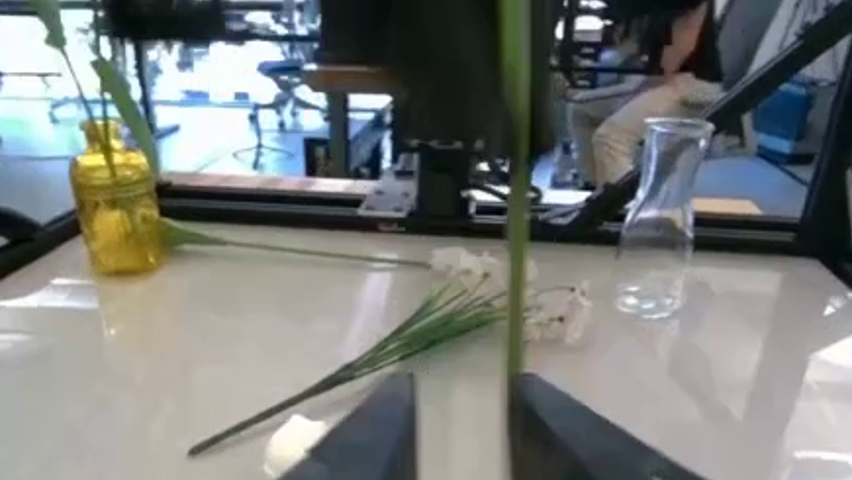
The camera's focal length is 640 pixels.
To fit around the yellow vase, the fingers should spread 2.4 in.
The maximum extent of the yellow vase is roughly 5.0 in.
